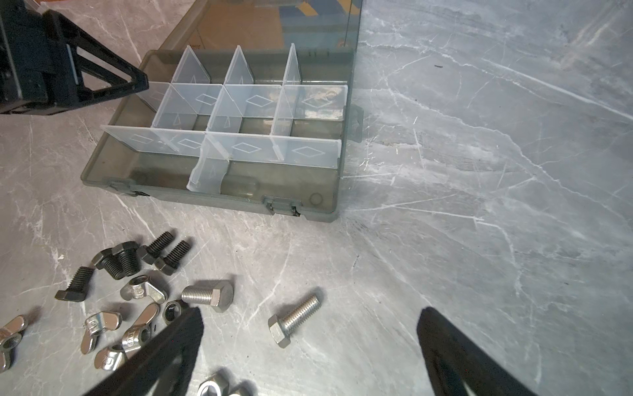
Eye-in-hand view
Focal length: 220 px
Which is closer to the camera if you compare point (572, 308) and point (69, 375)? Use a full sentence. Between point (572, 308) and point (69, 375), the one that comes first in depth is point (572, 308).
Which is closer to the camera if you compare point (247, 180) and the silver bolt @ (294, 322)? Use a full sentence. Between point (247, 180) and the silver bolt @ (294, 322), the one that comes first in depth is the silver bolt @ (294, 322).
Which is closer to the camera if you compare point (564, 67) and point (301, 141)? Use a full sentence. Between point (564, 67) and point (301, 141), the one that comes first in depth is point (301, 141).
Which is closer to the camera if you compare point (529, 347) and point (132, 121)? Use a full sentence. Between point (529, 347) and point (132, 121), the one that comes first in depth is point (529, 347).
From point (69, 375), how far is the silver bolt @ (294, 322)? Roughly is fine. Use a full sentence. A string stretched from point (69, 375) to the silver bolt @ (294, 322) would measure 247 mm.
